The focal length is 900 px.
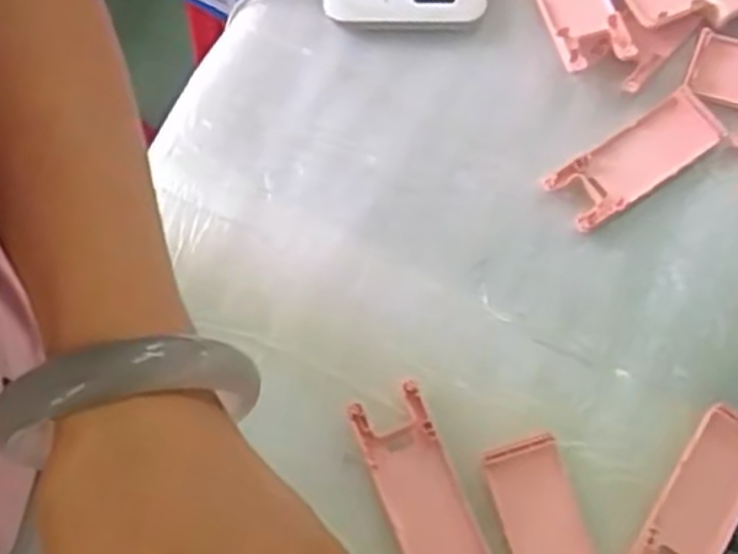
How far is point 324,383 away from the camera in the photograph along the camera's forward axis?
469 millimetres

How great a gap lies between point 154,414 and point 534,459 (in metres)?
0.257

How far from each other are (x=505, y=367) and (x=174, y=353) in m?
0.256

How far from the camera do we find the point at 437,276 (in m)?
0.484

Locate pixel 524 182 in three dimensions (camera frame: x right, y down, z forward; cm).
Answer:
(8.7, -5.3, 49.7)

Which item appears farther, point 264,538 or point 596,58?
point 596,58

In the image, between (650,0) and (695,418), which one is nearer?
(695,418)

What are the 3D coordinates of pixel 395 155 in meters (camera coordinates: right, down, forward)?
(0.015, -0.068, 0.507)

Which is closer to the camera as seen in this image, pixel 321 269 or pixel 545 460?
pixel 545 460

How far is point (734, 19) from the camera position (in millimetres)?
515

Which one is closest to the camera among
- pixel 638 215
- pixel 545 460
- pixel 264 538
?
pixel 264 538

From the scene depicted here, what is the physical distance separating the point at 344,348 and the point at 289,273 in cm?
5.2

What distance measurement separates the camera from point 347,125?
1.693 ft

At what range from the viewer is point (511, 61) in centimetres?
52.3

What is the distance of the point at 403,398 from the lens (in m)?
0.458

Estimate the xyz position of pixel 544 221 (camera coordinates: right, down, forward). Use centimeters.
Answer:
(9.7, -3.1, 49.1)

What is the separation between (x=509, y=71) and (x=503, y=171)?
0.065 m

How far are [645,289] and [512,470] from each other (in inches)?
4.82

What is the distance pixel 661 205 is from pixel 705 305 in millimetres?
62

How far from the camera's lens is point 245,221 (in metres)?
0.498

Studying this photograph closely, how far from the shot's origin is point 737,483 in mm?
432

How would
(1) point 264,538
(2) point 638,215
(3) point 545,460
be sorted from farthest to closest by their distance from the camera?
(2) point 638,215, (3) point 545,460, (1) point 264,538

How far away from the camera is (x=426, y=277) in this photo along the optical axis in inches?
19.05
